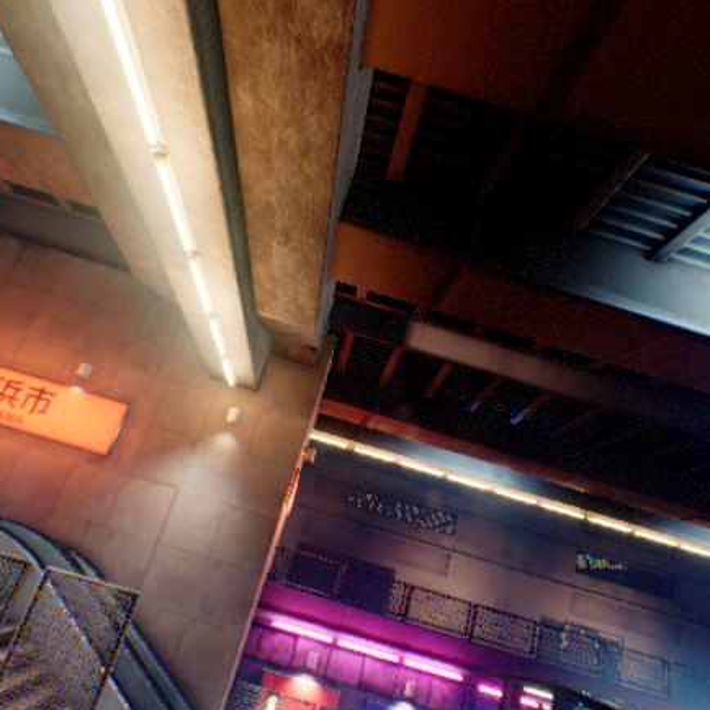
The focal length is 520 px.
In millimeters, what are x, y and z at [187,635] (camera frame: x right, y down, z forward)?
(-4422, 7408, 13638)

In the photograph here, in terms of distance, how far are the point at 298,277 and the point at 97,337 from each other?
9.22 m

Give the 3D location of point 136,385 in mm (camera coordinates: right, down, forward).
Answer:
(-6633, 945, 15836)

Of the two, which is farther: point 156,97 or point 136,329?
point 136,329

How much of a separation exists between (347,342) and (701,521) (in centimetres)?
1650

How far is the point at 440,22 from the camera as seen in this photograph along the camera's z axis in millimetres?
5849

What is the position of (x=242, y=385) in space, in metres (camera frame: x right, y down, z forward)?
(-3.42, 0.95, 15.91)

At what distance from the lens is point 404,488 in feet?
133

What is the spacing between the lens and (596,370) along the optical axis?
50.3ft

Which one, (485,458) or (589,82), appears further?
(485,458)

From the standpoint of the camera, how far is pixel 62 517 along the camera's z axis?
14.3 m

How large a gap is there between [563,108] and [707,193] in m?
4.26

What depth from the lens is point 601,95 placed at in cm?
612

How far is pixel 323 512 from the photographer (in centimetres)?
3907

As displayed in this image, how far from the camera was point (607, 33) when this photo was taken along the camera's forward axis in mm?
5494

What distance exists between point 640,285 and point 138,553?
13.9 meters

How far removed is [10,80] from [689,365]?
14501 millimetres

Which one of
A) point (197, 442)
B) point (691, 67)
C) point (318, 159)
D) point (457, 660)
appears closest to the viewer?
point (691, 67)

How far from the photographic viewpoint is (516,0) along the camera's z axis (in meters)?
5.45

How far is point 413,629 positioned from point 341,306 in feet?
37.8

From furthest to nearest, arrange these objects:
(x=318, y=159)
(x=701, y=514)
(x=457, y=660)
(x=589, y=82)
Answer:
(x=701, y=514) > (x=457, y=660) > (x=318, y=159) > (x=589, y=82)

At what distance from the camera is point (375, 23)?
19.9 feet

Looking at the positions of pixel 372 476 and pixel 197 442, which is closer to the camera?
pixel 197 442
